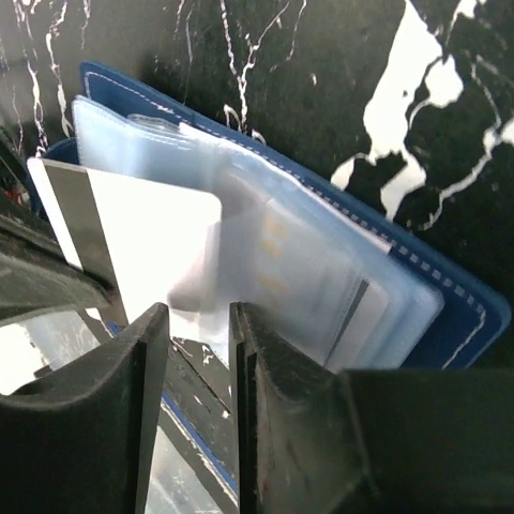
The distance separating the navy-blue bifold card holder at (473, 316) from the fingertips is 9 centimeters.
